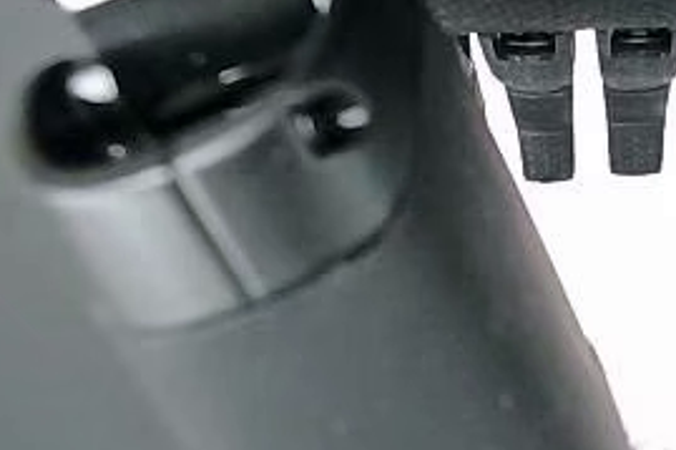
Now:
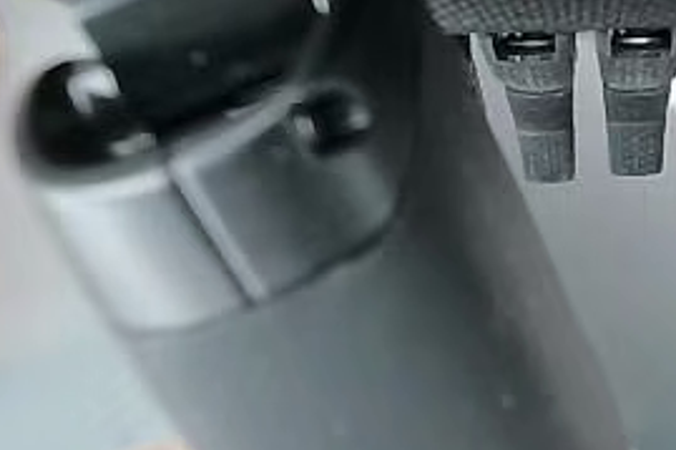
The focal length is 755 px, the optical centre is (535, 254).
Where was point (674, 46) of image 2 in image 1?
on the gripper
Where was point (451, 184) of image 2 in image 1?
on the gripper
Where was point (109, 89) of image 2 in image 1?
on the gripper
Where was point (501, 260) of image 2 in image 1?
on the gripper
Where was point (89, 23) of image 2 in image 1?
on the gripper
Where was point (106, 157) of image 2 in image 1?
on the gripper
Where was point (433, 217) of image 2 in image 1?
on the gripper
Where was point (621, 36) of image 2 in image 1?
on the gripper
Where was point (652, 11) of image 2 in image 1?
on the gripper
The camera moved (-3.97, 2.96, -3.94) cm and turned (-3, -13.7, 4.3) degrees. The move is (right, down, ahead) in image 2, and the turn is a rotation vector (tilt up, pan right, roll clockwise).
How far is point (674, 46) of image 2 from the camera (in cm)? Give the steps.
In image 1: it moves with the camera, so can't triangulate
Depth by eye: about 13.4 cm
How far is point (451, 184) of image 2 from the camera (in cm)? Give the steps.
In image 1: it moves with the camera, so can't triangulate
Depth by eye: about 6.4 cm
